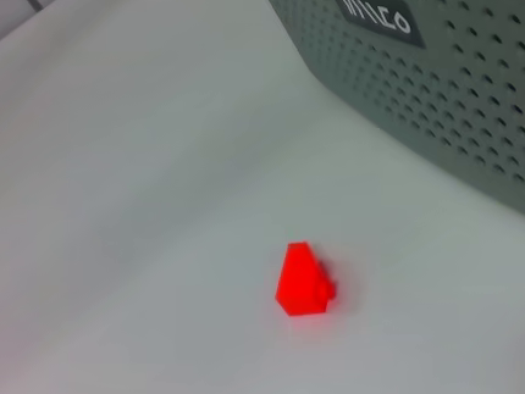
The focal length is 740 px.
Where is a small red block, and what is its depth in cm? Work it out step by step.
Position in the image: (304, 292)
Opposite edges: (305, 243), (305, 314)
Span in pixels = 314 - 243 = 71 px
True span ≈ 3.2 cm
Depth = focal length × true span / span in pixels = 740 × 3.2 / 71 = 33.4 cm
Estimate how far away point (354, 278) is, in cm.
33.3
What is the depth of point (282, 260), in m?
0.36
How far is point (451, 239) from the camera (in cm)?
32.3
